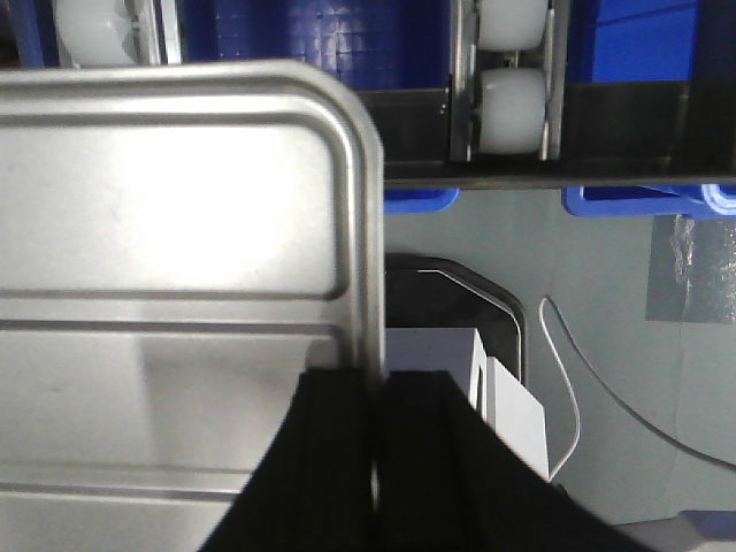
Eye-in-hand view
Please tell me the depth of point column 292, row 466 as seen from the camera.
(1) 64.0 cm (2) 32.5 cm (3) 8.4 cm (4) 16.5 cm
3
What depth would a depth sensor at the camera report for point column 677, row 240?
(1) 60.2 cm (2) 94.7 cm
2
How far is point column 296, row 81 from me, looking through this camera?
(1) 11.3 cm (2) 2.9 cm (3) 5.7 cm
1
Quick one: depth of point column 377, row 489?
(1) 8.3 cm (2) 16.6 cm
1
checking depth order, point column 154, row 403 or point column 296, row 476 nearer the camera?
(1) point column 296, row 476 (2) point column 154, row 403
1
